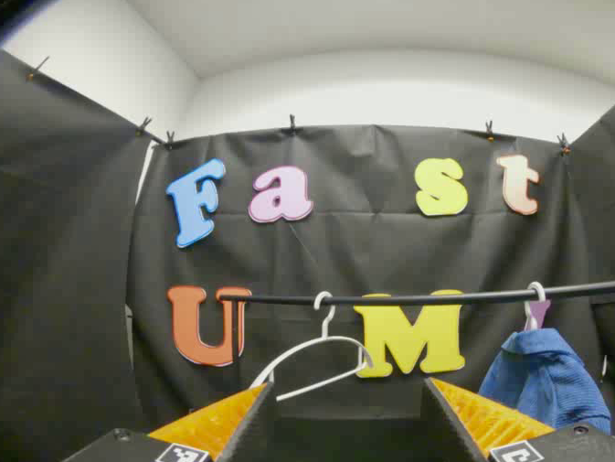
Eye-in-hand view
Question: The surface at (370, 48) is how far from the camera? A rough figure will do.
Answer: 70 inches

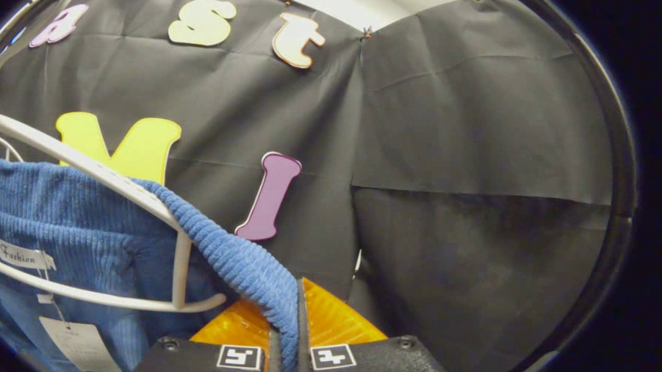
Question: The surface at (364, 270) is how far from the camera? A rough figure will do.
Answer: 30 inches

